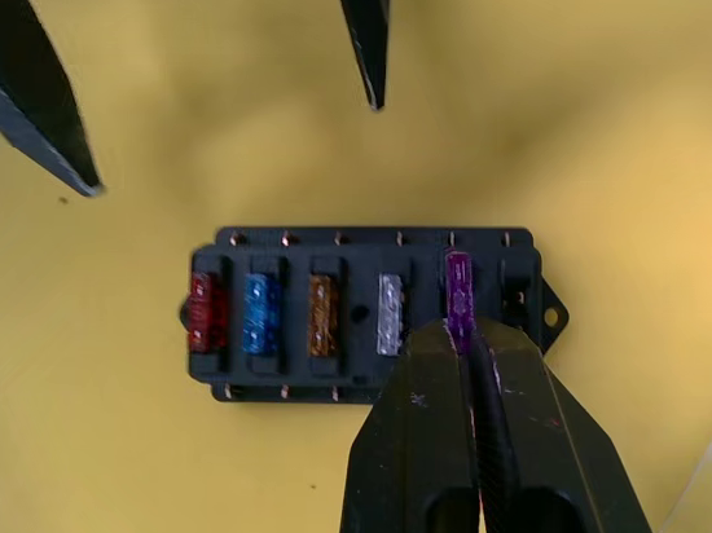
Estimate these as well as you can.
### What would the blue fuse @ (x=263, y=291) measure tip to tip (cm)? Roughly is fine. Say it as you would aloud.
Two centimetres.

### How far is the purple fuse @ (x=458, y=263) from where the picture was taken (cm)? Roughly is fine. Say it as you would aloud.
Eleven centimetres.

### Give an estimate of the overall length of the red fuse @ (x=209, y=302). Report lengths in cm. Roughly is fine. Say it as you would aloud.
Two centimetres.

